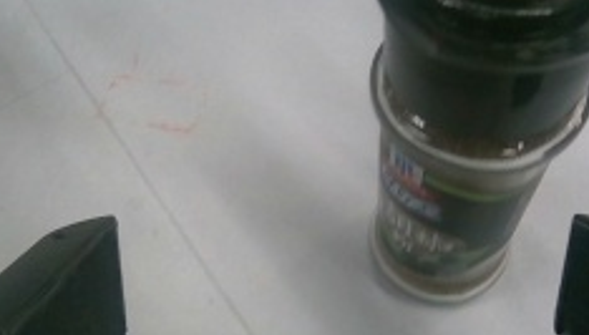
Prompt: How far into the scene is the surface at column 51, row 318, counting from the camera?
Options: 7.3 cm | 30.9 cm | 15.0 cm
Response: 7.3 cm

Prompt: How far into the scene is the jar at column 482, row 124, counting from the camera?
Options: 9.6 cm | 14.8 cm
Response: 9.6 cm

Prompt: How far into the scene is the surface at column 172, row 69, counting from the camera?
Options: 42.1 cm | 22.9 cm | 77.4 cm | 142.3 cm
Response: 22.9 cm

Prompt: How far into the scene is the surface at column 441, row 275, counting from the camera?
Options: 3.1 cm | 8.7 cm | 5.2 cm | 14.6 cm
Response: 14.6 cm

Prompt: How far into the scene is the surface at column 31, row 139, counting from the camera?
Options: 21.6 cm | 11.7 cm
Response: 21.6 cm

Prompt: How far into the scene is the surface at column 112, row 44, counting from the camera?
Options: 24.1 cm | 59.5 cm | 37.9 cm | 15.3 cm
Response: 24.1 cm

